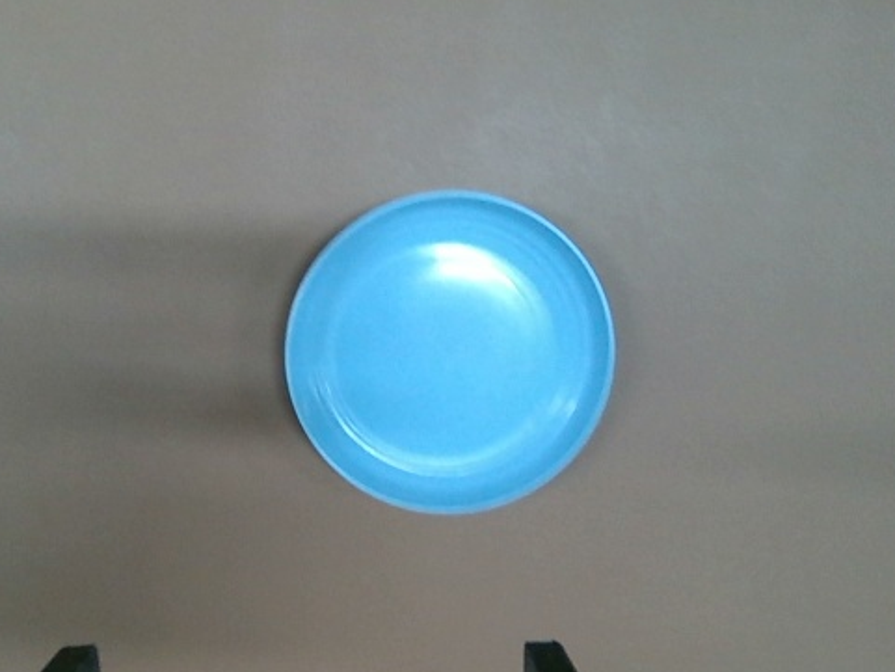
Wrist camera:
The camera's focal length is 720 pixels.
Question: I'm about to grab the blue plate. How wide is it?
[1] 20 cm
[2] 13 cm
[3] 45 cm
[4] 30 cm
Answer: [1] 20 cm

